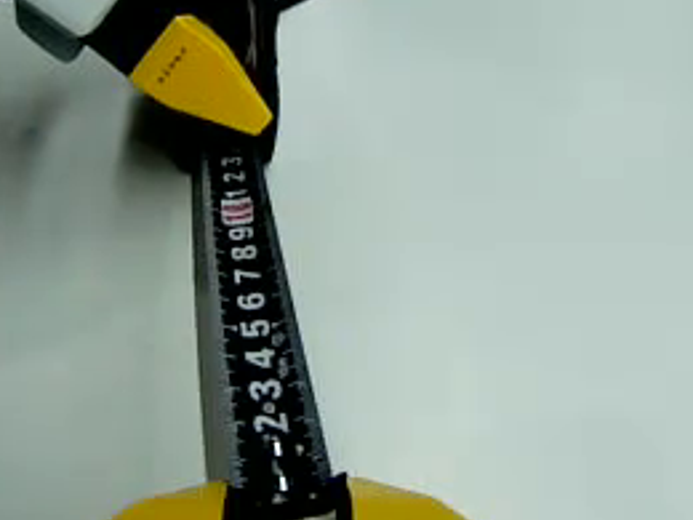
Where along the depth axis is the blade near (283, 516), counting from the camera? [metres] 0.120 m
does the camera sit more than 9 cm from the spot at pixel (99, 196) yes
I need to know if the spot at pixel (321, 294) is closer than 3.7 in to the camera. no
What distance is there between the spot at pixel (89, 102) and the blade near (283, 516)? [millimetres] 227 mm
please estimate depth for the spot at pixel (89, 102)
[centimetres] 25.7 cm
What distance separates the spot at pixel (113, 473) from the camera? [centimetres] 13.6 cm
